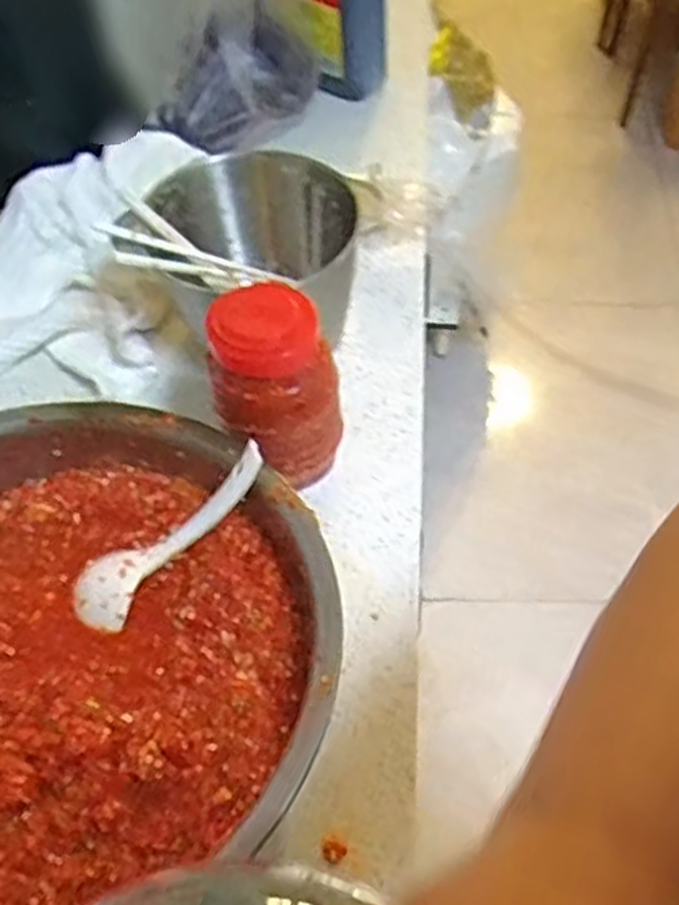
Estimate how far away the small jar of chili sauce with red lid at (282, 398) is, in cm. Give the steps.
Edges: (259, 282), (298, 490)
Real size ≈ 16.4 cm
Size in the image = √((298 - 259)² + (490 - 282)²) = 212 px
Focal length ≈ 820 px
Depth = focal length × real size / size in the image = 820 × 16.4 / 212 = 63.4 cm
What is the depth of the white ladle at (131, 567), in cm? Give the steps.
Edges: (253, 439), (83, 623)
Real size ≈ 17.0 cm
Size in the image = √((253 - 83)² + (623 - 439)²) = 251 px
Depth = focal length × real size / size in the image = 820 × 17.0 / 251 = 55.5 cm
